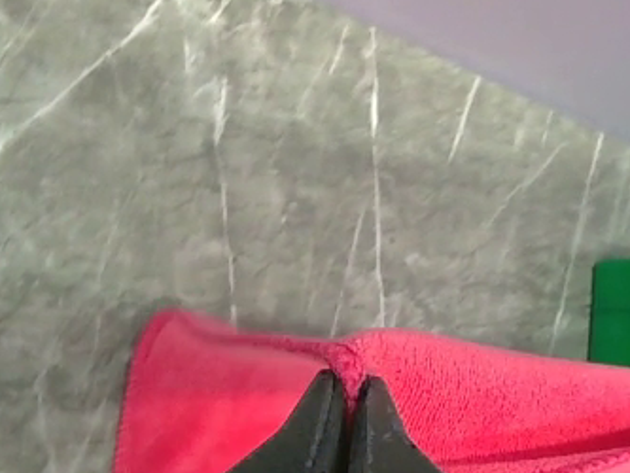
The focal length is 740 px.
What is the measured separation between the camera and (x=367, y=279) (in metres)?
0.42

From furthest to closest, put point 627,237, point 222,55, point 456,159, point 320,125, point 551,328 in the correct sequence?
1. point 627,237
2. point 551,328
3. point 456,159
4. point 320,125
5. point 222,55

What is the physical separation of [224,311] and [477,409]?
0.690 ft

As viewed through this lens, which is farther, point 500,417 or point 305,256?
point 305,256

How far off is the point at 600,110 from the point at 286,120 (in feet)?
0.86

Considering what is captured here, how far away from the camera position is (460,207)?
1.540ft

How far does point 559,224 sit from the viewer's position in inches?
21.04

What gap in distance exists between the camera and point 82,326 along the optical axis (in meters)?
0.32

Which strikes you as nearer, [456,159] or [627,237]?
[456,159]

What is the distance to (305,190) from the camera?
396 millimetres

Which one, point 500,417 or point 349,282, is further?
point 349,282

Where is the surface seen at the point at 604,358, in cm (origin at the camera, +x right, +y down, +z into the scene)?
(21.8, 9.2, 53.6)

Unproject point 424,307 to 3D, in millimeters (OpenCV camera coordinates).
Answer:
(67, 43, 445)

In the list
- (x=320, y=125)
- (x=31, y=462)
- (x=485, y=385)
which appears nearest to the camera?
(x=485, y=385)

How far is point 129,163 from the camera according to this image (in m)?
0.34

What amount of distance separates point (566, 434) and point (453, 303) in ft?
0.92

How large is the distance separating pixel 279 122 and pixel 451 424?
0.25 m

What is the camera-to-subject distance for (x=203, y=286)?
358 millimetres

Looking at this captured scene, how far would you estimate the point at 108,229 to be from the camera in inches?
13.06

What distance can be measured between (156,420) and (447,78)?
27.7 cm

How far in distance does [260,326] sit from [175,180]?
8.3 cm

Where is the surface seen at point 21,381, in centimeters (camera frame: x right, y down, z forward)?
(-11.8, 5.9, 30.6)

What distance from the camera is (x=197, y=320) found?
35.2 cm
